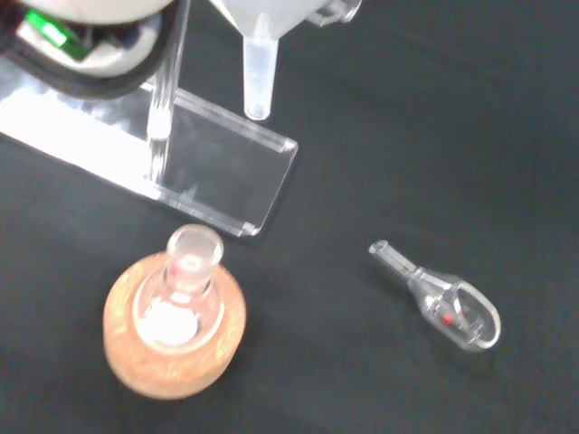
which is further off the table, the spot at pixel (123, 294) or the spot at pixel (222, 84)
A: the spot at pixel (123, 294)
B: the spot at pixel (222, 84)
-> A
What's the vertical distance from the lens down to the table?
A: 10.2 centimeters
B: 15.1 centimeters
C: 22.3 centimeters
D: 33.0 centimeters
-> D
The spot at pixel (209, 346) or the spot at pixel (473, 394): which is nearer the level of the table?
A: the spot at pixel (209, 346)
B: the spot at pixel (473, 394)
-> B
